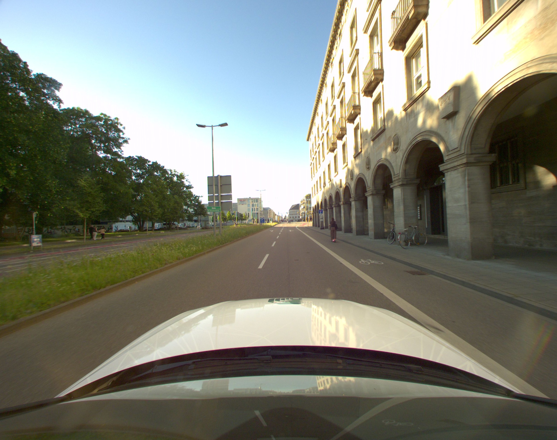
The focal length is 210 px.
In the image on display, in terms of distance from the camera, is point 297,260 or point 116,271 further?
point 297,260

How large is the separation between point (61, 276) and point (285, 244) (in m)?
10.4

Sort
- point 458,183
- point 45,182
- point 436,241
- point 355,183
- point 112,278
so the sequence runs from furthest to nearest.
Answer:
point 45,182, point 355,183, point 436,241, point 458,183, point 112,278

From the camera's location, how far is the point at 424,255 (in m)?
7.52

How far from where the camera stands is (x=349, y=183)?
743 inches

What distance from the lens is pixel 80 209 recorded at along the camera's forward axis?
69.3ft

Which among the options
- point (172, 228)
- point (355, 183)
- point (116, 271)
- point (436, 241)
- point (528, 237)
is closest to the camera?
point (116, 271)

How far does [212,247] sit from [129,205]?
1097 inches

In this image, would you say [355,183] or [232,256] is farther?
[355,183]

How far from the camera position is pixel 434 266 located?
607 cm

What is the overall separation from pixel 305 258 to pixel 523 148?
30.7ft

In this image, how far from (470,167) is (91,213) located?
3130 cm

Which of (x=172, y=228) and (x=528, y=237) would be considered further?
(x=172, y=228)

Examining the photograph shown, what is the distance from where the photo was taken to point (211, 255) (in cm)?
946

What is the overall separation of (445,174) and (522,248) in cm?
399

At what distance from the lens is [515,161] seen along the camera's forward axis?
8538 mm

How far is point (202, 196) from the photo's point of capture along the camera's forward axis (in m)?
53.5

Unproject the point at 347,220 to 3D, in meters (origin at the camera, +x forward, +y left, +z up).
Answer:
(21.13, -6.57, -0.21)

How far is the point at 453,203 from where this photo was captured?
720 centimetres

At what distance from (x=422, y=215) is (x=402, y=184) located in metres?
5.52

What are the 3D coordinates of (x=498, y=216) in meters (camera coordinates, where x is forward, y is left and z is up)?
(9.10, -9.44, 0.09)

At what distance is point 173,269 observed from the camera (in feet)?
22.1

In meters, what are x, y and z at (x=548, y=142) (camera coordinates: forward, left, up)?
(7.24, -9.26, 2.60)
